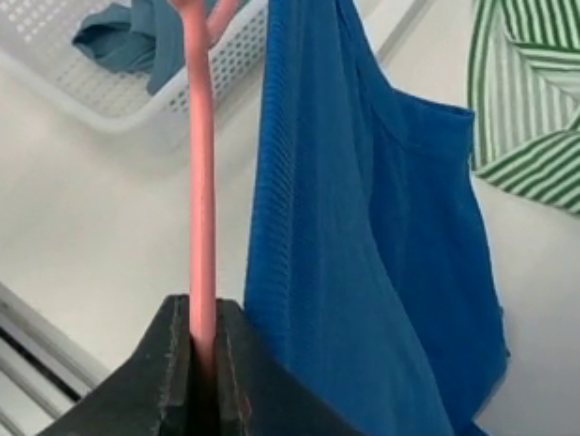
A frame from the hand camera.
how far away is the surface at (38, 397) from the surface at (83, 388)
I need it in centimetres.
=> My estimate is 3.9 centimetres.
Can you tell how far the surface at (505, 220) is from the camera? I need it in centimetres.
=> Roughly 58.2 centimetres.
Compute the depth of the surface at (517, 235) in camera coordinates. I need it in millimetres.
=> 574 millimetres from the camera.
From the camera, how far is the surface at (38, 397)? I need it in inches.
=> Close to 22.7 inches.
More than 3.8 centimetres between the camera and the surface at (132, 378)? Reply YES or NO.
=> YES
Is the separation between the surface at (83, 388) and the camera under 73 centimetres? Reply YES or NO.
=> YES
